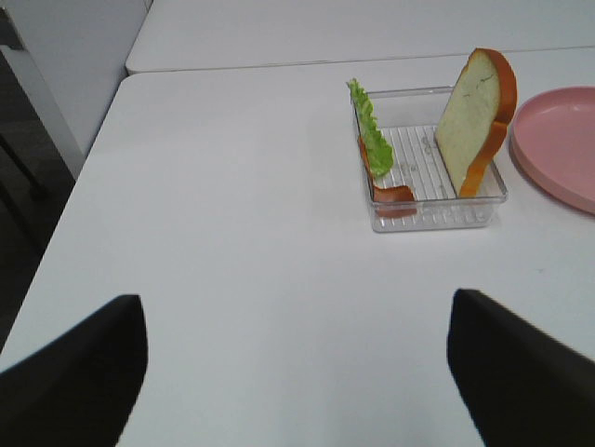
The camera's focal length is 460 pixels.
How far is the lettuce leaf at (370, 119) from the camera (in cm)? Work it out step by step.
Actual size ≈ 10.2 cm
Endpoints: (362, 88), (385, 173)
Size in the image = √((385 - 362)² + (173 - 88)²) = 88 px
Distance from the camera = focal length × actual size / size in the image = 460 × 10.2 / 88 = 53.3 cm
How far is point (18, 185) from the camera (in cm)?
163.2
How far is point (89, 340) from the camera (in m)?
0.09
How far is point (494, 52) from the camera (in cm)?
45.3
